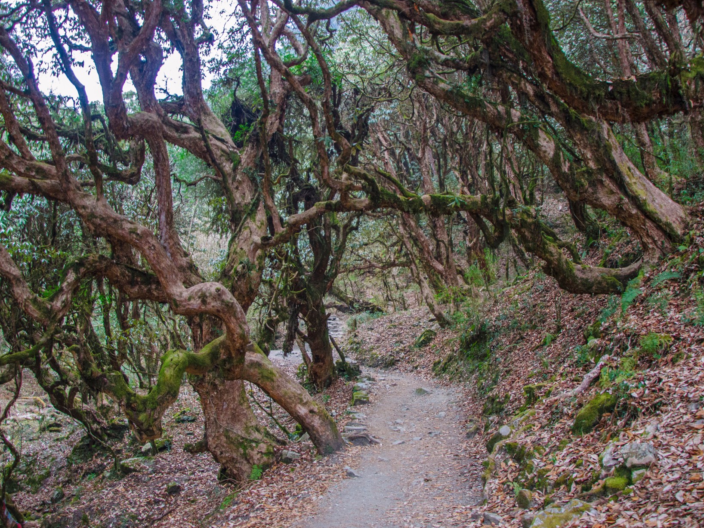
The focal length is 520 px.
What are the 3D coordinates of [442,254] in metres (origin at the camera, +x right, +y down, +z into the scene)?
(2.61, -0.29, 14.99)

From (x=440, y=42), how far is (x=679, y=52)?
7042 mm

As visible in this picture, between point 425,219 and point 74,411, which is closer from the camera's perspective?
point 74,411

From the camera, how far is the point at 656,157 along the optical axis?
10.4 metres

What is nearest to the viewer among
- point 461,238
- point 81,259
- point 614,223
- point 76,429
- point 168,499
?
point 81,259

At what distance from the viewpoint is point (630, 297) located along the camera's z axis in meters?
7.04

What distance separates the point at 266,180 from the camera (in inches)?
336

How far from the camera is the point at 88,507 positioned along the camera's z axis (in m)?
8.66

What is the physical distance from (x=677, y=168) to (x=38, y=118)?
35.2 ft

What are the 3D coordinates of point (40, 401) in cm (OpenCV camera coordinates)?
(-946, 416, 1599)

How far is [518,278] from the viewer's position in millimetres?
14164

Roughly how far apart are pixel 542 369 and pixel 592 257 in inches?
124

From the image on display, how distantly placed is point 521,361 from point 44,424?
1245 cm

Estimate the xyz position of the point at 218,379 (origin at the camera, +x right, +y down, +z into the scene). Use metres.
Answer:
(-1.99, 1.72, 7.85)

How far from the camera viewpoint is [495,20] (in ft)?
24.0

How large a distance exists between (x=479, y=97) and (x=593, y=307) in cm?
393

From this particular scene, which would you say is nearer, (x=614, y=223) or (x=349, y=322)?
(x=614, y=223)

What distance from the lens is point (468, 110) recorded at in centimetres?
862

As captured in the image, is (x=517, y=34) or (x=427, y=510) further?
(x=517, y=34)

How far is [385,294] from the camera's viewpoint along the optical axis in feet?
77.6

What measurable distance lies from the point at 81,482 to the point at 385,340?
34.2 ft

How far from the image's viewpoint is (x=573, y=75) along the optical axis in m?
7.41

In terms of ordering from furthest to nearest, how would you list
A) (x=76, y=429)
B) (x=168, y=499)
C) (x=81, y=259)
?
(x=76, y=429) > (x=168, y=499) > (x=81, y=259)
